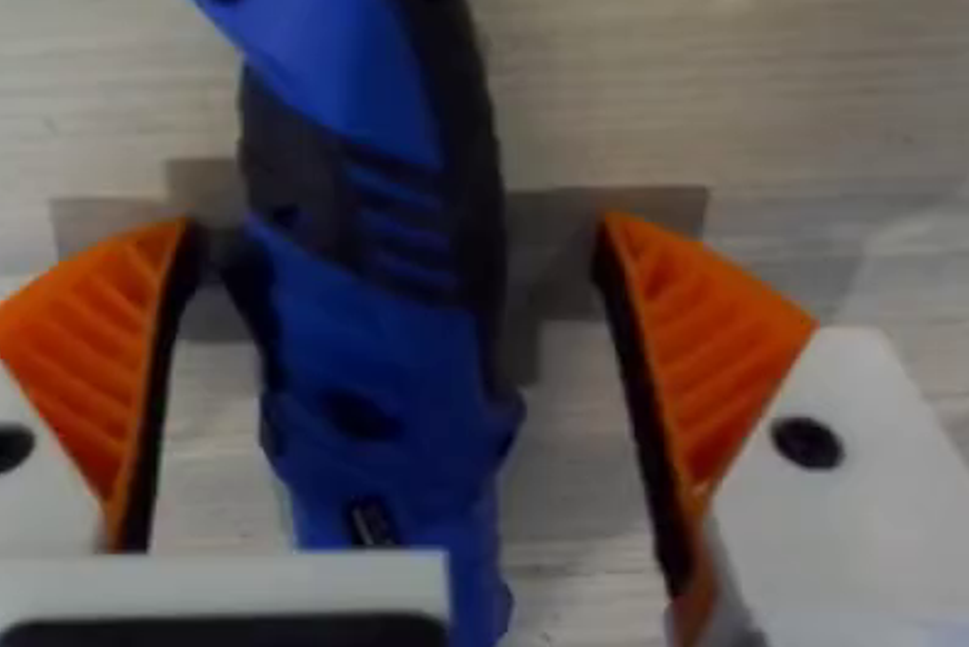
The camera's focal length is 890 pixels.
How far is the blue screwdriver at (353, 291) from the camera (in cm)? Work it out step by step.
Real span ≈ 5.8 cm
Edges: (237, 307), (505, 271)
Span in pixels = √((505 − 237)² + (307 − 271)²) = 270 px
Distance from the camera = focal length × real span / span in pixels = 890 × 5.8 / 270 = 19.1 cm
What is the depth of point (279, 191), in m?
0.181
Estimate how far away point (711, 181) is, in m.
0.186
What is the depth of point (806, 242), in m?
0.194
